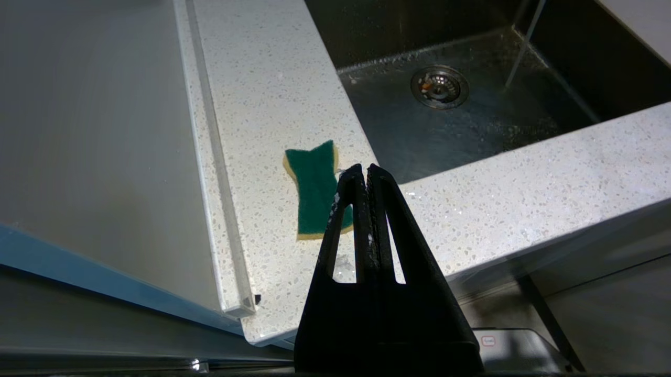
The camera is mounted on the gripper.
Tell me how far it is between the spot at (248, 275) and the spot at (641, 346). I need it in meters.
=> 0.855 meters
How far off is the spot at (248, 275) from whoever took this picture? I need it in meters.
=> 0.303 meters
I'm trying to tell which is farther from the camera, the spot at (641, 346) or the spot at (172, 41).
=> the spot at (641, 346)
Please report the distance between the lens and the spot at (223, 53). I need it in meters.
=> 0.427 meters
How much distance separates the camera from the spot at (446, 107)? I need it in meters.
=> 0.685 meters
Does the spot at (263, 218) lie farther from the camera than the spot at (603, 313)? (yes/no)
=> no
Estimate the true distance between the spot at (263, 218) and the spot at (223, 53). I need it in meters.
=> 0.234 meters
